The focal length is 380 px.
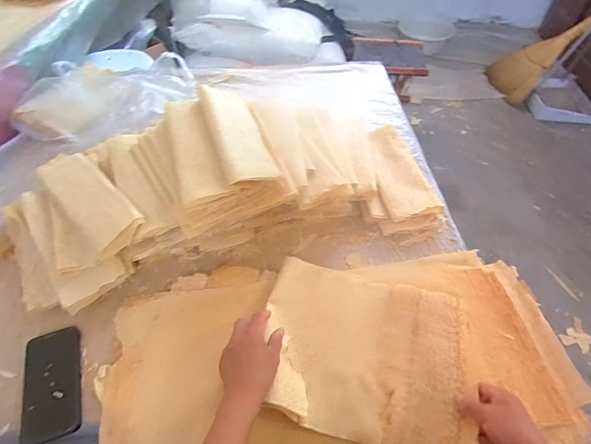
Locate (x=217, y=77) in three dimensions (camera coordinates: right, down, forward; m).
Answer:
(-0.234, -0.434, 1.135)

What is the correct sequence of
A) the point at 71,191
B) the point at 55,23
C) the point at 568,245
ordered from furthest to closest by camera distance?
1. the point at 568,245
2. the point at 55,23
3. the point at 71,191

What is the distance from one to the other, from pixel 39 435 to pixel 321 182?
1.925 feet

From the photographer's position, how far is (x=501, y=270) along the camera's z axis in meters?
0.710

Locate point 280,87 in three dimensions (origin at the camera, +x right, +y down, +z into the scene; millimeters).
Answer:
(-45, -393, 1105)

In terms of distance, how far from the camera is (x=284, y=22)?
1.833m

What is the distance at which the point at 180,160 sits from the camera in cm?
69.7

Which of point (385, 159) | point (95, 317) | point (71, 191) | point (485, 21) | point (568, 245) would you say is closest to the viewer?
point (95, 317)

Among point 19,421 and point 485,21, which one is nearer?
point 19,421

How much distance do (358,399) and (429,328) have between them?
168mm

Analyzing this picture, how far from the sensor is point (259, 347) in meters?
0.522

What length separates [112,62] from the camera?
134.4 centimetres

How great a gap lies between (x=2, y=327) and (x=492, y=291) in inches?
33.13

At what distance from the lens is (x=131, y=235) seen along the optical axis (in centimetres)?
65.7

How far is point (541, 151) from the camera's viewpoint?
5.451ft

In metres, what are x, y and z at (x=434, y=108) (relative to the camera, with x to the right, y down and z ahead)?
(0.706, -0.574, 1.909)

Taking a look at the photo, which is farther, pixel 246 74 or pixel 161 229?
pixel 246 74

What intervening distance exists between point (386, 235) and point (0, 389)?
0.699m

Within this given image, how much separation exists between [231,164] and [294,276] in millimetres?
231

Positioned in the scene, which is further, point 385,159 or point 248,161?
point 385,159

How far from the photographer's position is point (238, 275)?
0.679 m

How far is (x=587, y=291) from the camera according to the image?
4.067 feet

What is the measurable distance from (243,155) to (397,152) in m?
0.368
